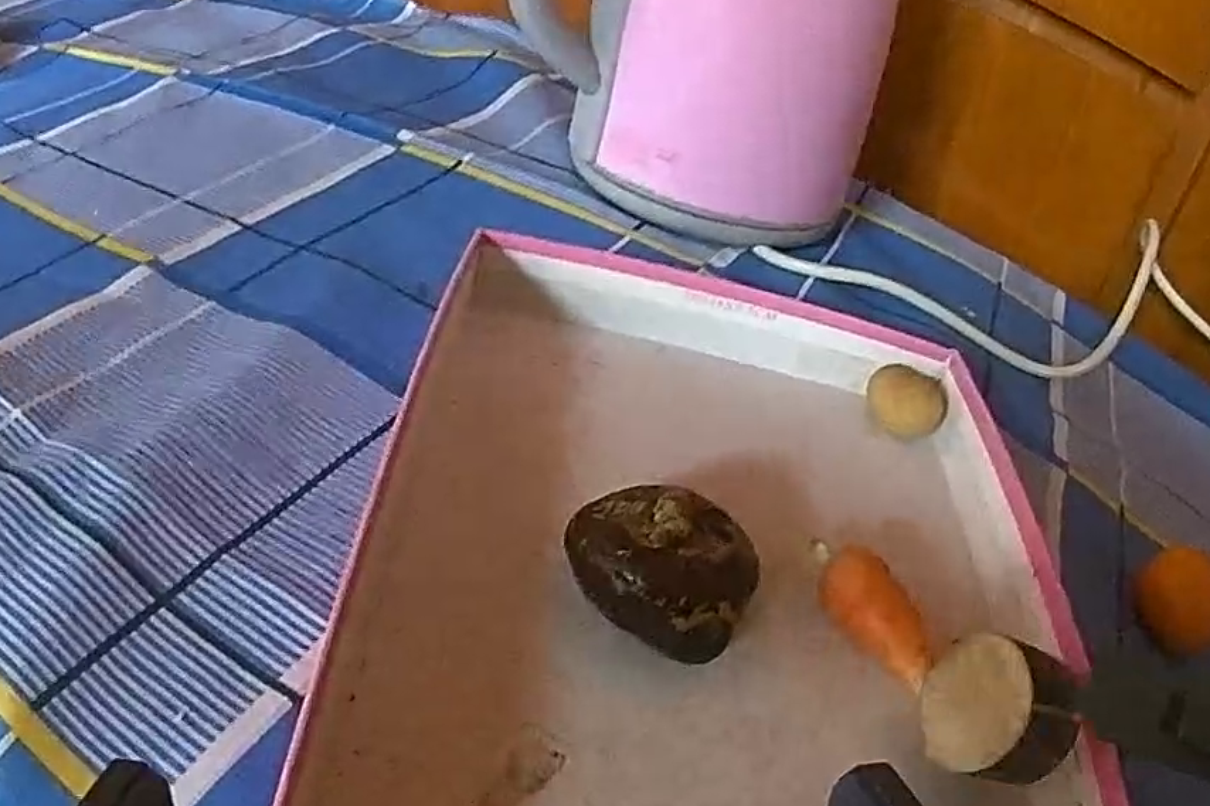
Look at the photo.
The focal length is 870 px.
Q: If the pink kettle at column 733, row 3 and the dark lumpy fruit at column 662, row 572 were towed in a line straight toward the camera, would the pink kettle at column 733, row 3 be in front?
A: No.
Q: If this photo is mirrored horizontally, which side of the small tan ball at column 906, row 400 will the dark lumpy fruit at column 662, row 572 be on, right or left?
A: Right.
